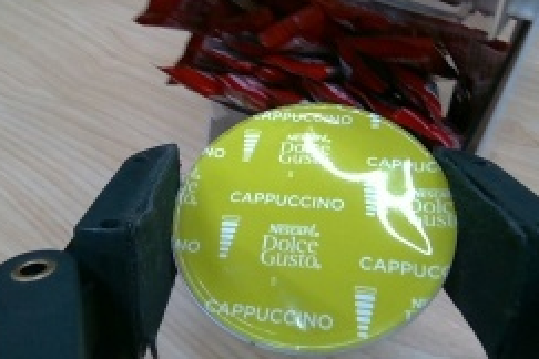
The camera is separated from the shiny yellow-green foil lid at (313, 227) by 91 mm.
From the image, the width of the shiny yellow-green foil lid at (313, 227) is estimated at 54 mm.
